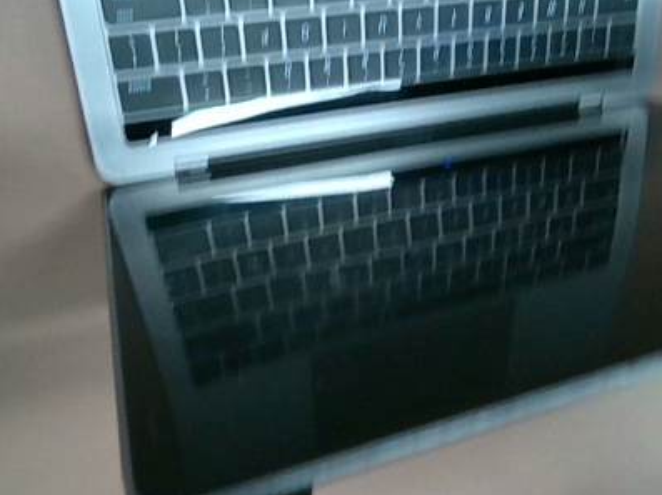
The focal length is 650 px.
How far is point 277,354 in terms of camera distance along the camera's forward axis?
162mm

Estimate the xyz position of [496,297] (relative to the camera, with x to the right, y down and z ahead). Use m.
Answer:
(0.046, 0.014, 0.179)

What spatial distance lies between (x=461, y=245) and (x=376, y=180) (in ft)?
0.25

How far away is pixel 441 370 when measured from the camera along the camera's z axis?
14.9 cm

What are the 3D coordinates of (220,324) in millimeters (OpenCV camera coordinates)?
(-30, 21, 177)

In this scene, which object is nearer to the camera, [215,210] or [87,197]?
[215,210]

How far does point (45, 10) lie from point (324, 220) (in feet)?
0.45

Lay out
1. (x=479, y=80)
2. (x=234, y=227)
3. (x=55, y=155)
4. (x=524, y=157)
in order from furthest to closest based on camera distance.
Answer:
(x=479, y=80) > (x=524, y=157) > (x=55, y=155) > (x=234, y=227)

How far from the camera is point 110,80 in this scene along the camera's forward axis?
26.7 cm

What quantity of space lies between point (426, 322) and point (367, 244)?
5.6 cm

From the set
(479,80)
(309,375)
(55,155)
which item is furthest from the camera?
(479,80)

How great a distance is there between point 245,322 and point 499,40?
219 mm

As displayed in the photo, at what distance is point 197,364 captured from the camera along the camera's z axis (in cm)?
15.9

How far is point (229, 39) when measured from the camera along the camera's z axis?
0.911 ft

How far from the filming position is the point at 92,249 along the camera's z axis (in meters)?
0.29

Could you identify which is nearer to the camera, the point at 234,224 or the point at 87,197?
the point at 234,224

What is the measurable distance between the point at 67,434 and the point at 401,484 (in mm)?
211

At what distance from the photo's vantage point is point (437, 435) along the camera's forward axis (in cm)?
13.0

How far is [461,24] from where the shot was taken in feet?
1.03

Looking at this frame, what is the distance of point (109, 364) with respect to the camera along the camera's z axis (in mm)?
318

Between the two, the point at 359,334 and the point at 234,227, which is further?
the point at 234,227

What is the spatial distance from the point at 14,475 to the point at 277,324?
8.89 inches

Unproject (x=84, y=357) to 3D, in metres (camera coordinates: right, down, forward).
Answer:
(-0.120, 0.053, 0.311)
